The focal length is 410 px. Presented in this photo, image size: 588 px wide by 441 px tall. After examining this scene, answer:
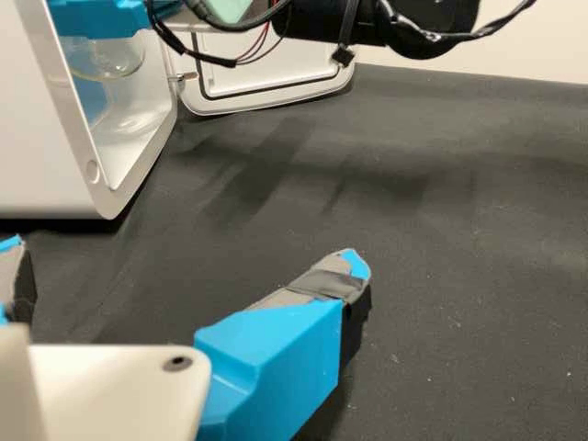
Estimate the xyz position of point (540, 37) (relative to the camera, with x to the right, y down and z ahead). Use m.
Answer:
(0.376, -0.279, 0.630)

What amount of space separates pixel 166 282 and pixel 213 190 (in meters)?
0.133

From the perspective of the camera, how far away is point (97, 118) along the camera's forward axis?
50.5 centimetres

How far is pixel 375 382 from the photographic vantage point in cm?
24.6

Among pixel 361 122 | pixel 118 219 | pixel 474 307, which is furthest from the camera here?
pixel 361 122

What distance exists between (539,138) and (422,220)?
24.1cm

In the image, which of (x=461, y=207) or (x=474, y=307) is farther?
(x=461, y=207)

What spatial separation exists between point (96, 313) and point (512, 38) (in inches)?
27.08

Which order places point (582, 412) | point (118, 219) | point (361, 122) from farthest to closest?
point (361, 122) > point (118, 219) > point (582, 412)

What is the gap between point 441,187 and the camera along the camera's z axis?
0.416 metres

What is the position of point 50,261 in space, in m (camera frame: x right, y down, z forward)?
(-0.197, 0.032, 0.340)

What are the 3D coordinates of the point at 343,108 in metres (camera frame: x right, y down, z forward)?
(0.074, -0.162, 0.590)

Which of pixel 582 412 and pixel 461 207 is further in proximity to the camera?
pixel 461 207

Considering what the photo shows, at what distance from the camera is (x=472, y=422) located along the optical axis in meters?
0.226

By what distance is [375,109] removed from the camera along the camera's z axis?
0.584 metres

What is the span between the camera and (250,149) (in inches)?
19.58

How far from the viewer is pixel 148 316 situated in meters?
0.291

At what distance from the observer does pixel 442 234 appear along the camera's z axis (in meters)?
0.355

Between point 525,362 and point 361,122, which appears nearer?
point 525,362

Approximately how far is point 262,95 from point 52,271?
36.3 centimetres

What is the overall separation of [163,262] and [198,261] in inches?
1.15

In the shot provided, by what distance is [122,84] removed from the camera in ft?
1.690

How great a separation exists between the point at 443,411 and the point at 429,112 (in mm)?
438
